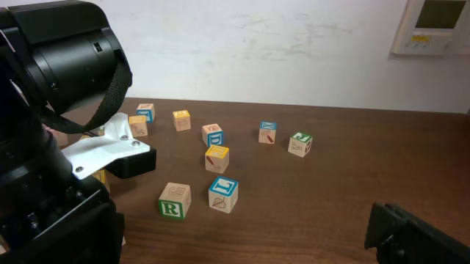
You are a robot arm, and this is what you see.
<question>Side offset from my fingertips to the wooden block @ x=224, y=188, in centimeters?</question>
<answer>1.2 left</answer>
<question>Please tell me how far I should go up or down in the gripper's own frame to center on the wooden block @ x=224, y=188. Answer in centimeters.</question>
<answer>12.1 down</answer>
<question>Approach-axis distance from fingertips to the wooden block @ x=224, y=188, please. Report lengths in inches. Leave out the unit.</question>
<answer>6.9</answer>
